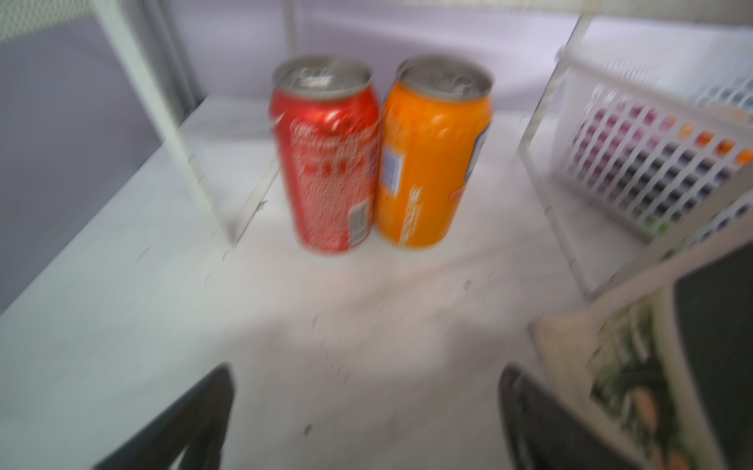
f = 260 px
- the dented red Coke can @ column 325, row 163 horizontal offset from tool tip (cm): 2 left
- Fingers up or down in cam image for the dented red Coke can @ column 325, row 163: up
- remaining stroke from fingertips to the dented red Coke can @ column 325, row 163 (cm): 9
